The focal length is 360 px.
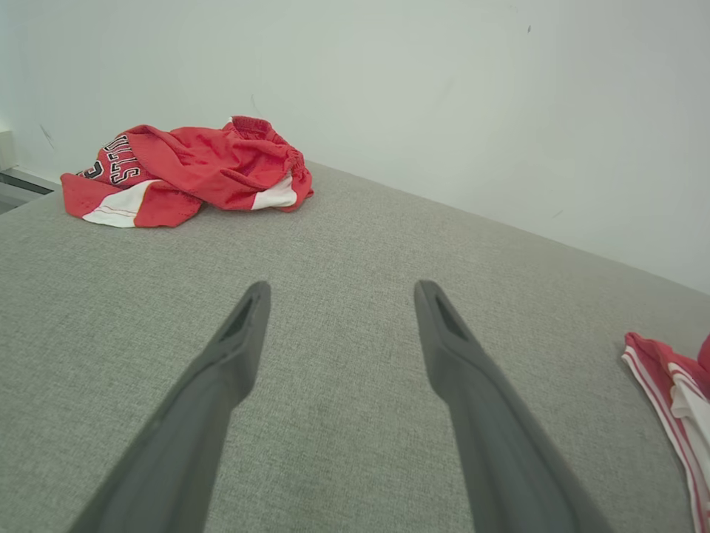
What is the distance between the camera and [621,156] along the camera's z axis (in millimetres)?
601

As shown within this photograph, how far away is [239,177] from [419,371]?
0.22 metres

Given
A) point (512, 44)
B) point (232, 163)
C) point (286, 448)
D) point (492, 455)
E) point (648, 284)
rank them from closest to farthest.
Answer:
point (492, 455)
point (286, 448)
point (232, 163)
point (648, 284)
point (512, 44)

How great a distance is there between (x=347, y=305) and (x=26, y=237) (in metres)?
0.24

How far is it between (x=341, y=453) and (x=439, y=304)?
12.6 centimetres

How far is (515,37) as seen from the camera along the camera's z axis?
1.804 feet

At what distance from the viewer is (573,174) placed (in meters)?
0.63

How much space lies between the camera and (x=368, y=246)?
0.33 m

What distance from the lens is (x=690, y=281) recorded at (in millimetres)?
680

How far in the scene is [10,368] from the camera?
0.565 feet

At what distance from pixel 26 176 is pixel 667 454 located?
1.14m

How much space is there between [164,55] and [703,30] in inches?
33.42

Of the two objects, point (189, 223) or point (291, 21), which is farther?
point (291, 21)

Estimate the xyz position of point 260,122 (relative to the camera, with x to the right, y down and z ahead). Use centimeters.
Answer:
(-11.9, -18.3, 45.3)

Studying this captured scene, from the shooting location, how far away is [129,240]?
26.3cm

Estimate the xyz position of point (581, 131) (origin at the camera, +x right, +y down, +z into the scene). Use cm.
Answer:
(36.7, -21.9, 59.4)

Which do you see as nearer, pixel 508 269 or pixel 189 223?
pixel 189 223

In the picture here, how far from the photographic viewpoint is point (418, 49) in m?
0.57

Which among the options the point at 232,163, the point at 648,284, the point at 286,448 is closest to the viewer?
the point at 286,448

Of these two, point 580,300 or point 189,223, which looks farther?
point 580,300

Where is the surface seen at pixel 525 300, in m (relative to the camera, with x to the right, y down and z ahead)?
(0.150, 0.030, 0.318)

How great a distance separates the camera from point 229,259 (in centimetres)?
26.9

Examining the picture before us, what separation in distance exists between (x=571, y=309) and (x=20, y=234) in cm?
45.6
